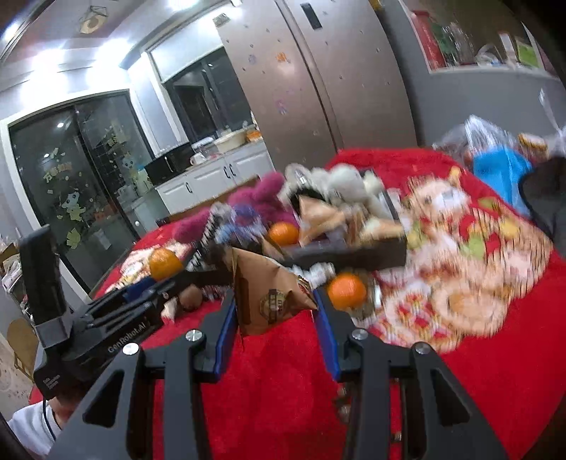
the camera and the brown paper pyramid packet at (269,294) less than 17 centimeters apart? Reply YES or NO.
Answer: YES
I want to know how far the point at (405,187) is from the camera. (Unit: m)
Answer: 0.316 meters
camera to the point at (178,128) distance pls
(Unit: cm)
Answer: 196.3 centimeters
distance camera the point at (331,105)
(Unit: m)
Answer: 0.998 meters
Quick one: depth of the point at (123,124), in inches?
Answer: 67.3 inches
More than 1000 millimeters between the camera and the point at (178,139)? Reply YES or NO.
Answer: YES
